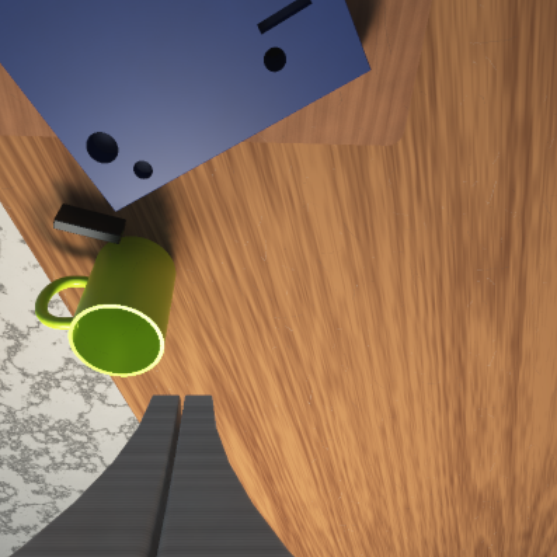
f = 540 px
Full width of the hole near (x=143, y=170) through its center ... 0.6 inches
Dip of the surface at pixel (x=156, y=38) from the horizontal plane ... 0°
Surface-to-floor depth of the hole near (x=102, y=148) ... 0.8 inches
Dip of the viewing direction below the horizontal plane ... 56°
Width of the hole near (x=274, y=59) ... 0.6 inches
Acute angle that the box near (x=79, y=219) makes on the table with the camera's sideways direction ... 19°
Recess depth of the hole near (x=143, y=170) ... 0.5 inches
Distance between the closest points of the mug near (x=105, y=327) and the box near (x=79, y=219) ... 0.3 inches
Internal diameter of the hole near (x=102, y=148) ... 0.9 inches
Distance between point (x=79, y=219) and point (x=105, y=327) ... 3.7 inches
